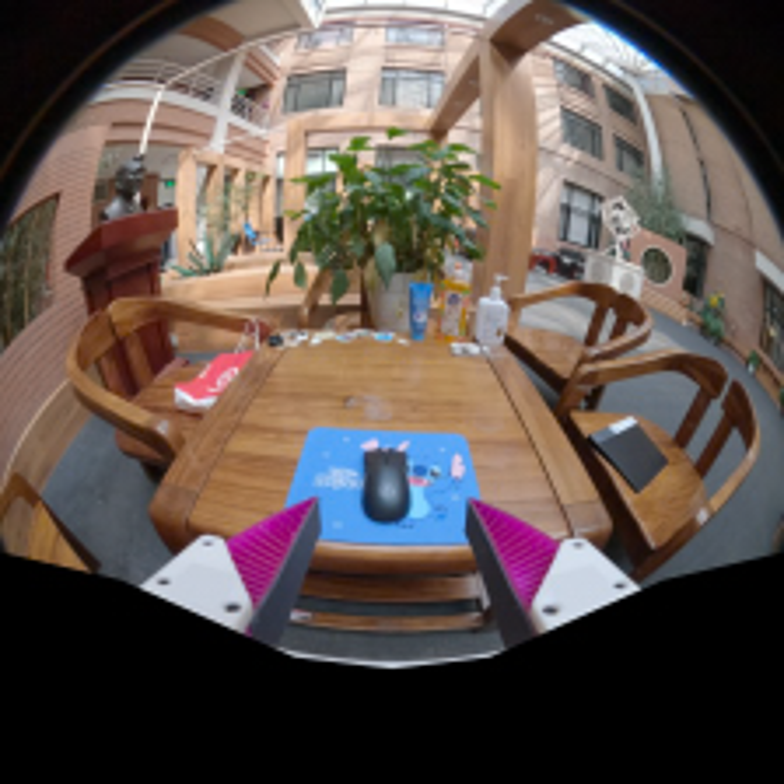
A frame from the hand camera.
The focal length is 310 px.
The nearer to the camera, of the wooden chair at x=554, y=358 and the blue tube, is the blue tube.
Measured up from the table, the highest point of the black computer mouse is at 3.8 centimetres.
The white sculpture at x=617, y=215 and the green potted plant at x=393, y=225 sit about 594.5 centimetres from each other.
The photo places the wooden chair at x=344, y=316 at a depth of 150.6 centimetres.
